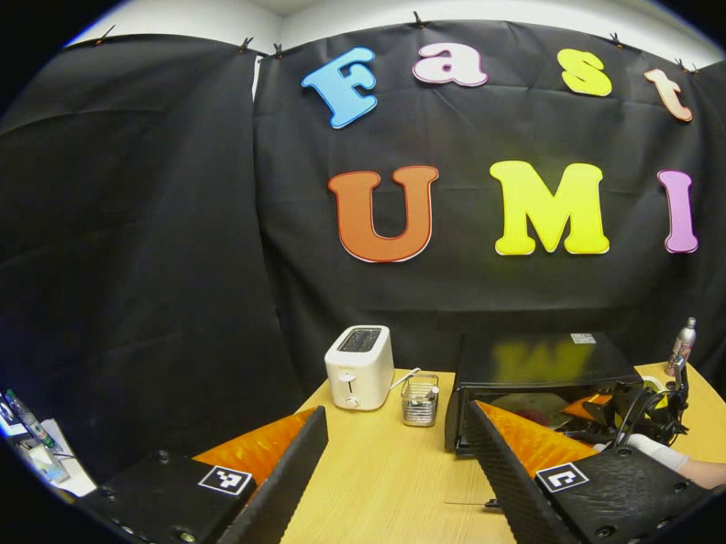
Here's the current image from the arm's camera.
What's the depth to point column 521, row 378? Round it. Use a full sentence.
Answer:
Point column 521, row 378 appears at a camera distance of 36 cm.
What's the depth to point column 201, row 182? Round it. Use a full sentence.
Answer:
Point column 201, row 182 appears at a camera distance of 65 cm.
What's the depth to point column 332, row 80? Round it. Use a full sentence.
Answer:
Point column 332, row 80 appears at a camera distance of 77 cm.
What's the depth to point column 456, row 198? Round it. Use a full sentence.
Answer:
Point column 456, row 198 appears at a camera distance of 73 cm.
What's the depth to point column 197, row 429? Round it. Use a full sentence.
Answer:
Point column 197, row 429 appears at a camera distance of 60 cm.
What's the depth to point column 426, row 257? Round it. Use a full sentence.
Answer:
Point column 426, row 257 appears at a camera distance of 76 cm.
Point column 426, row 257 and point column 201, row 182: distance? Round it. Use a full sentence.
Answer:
A straight line from point column 426, row 257 to point column 201, row 182 would be 64 cm long.
